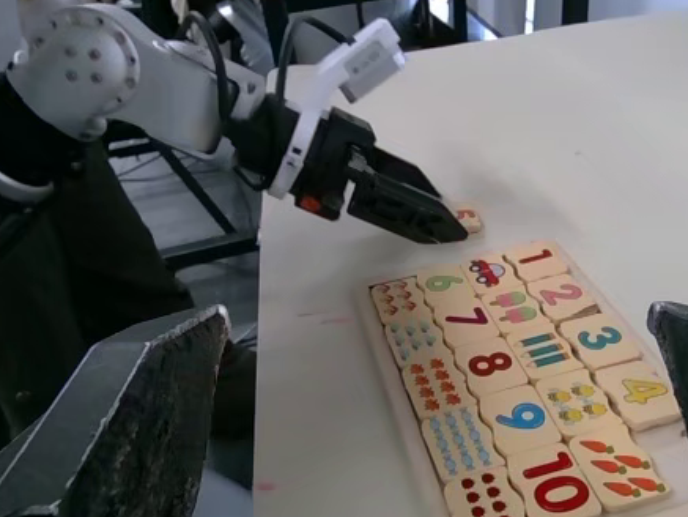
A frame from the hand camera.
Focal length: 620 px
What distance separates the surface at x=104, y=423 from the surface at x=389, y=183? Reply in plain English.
The surface at x=389, y=183 lies at a distance from the surface at x=104, y=423 of about 32.0 cm.
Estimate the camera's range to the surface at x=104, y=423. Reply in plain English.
The z-distance from the camera to the surface at x=104, y=423 is 6.3 cm.
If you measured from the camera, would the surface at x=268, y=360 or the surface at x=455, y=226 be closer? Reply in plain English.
Of the two, the surface at x=268, y=360 and the surface at x=455, y=226, the one nearest the camera is the surface at x=268, y=360.
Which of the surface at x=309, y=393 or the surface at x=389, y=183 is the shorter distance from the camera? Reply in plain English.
The surface at x=309, y=393 and the surface at x=389, y=183 differ in depth, and the closer of them is the surface at x=309, y=393.
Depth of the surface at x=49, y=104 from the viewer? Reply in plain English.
The depth of the surface at x=49, y=104 is 35.1 cm.
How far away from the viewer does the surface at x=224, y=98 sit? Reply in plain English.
In this image, the depth of the surface at x=224, y=98 is roughly 35.9 cm.
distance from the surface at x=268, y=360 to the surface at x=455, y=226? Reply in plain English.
Taking depth into account, the surface at x=268, y=360 and the surface at x=455, y=226 are 14.7 cm apart.
